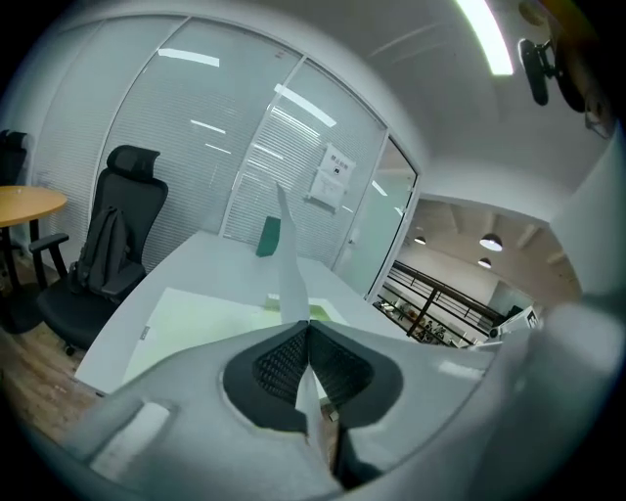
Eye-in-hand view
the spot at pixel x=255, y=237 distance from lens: 111 cm
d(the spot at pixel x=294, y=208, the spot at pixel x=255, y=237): 39 cm
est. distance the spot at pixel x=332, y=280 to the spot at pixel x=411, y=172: 212 cm
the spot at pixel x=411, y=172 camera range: 184 cm
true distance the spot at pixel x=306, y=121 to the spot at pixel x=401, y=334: 156 cm
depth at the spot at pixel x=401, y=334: 58 cm
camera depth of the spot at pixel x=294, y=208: 119 cm
